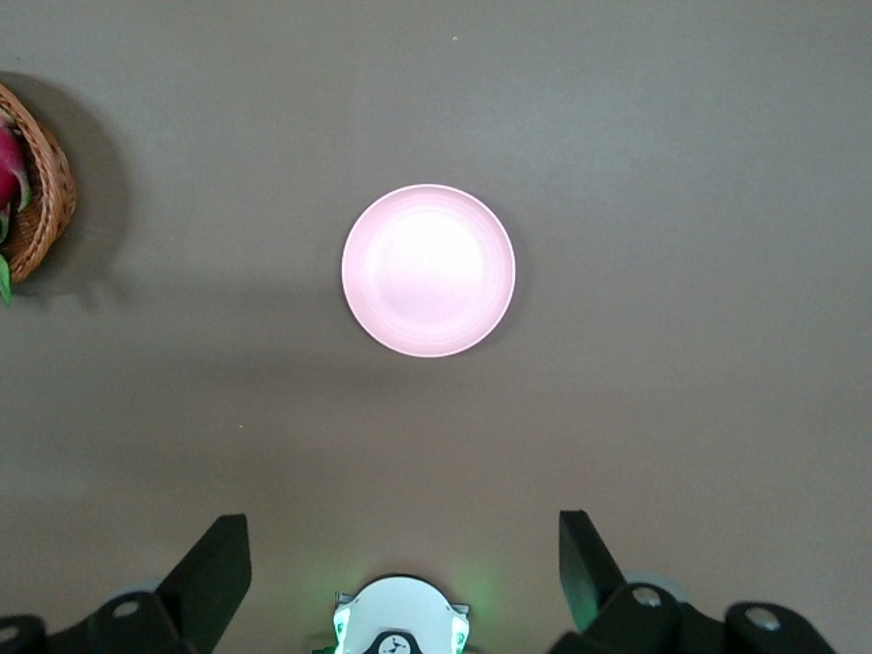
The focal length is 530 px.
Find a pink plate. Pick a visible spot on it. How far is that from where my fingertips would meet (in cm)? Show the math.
Where the fingertips would meet: pixel (404, 521), depth ≈ 16.4 cm
Pink plate: pixel (428, 258), depth ≈ 60.4 cm
Forward = object depth - fingertip depth = 60.4 - 16.4 = 44.0 cm
Right of the fingertips ≈ -0.2 cm
Down from the fingertips ≈ -14.1 cm
Straight-line distance = √(forward² + right² + down²) = √(44.0² + (-0.2)² + (-14.1)²) = 46.2 cm
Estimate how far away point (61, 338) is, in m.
0.651
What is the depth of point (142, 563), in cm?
72.3
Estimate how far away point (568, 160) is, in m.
0.582
